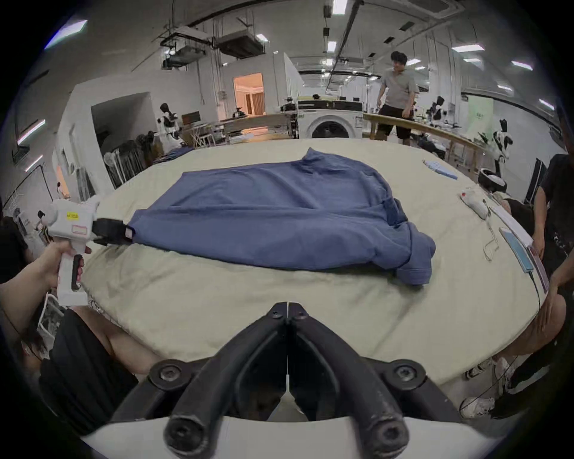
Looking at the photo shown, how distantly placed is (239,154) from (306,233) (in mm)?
660

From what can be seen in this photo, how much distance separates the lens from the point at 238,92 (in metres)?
4.845

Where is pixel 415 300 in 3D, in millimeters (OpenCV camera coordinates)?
(152, 84, 153)

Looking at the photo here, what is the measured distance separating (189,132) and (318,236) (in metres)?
5.077

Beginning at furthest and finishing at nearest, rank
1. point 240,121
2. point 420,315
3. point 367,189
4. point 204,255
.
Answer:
point 240,121 → point 367,189 → point 204,255 → point 420,315

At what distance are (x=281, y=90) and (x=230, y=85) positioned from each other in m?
1.912

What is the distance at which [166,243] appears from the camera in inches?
10.17

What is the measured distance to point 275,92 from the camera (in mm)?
4731

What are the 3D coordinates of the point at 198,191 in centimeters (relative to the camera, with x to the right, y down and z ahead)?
(-23.7, -10.4, 41.2)

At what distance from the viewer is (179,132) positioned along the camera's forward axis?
3.038 m

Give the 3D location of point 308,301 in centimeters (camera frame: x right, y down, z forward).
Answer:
(2.4, 7.9, 17.5)

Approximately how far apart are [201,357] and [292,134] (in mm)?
2015

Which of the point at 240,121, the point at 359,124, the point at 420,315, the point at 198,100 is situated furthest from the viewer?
the point at 198,100

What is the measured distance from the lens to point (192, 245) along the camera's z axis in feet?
0.824

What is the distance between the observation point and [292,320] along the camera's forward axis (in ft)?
0.295

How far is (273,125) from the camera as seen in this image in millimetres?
1551

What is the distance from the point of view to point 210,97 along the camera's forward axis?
14.266ft

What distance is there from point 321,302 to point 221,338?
11.5 centimetres

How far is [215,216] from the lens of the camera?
1.015ft

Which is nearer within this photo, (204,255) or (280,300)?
(280,300)

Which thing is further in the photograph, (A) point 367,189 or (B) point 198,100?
(B) point 198,100

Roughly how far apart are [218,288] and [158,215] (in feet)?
0.975
